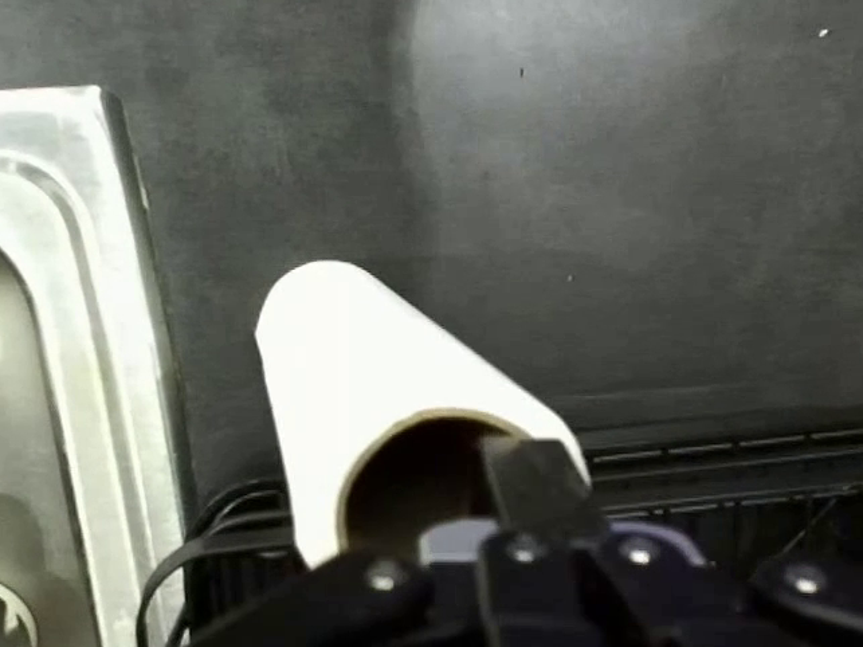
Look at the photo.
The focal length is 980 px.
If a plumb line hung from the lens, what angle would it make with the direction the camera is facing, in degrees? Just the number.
14

